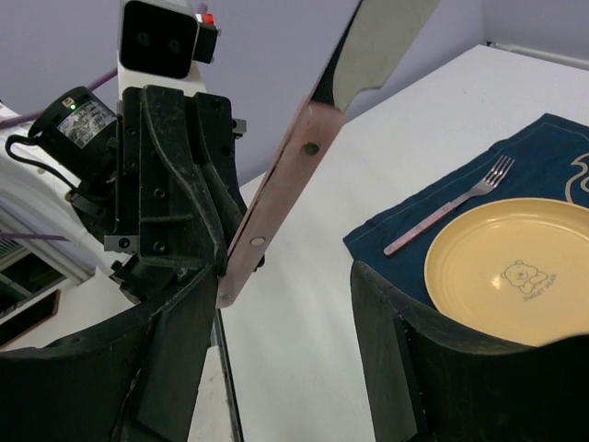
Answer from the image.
Relative to the camera, the spot at (443, 56) sits at a depth of 31.1 inches.
Of the spot at (259, 332) and the spot at (56, 262), the shallower in depth is the spot at (259, 332).
The actual distance between the spot at (523, 287) and the spot at (324, 126) is close to 14.8 inches.
Comparing how far the spot at (388, 26) and the spot at (523, 287) are from the camera, the nearer is the spot at (388, 26).
The z-distance from the camera to the spot at (324, 126) is 3.9 inches.
Along the camera's viewing axis, the spot at (51, 67) is 23.0 inches out.
As the crow flies, the spot at (443, 56) to the spot at (388, 26) is 32.8 inches.
As the crow flies, the spot at (51, 67) to the spot at (56, 262) is 14.4 inches.
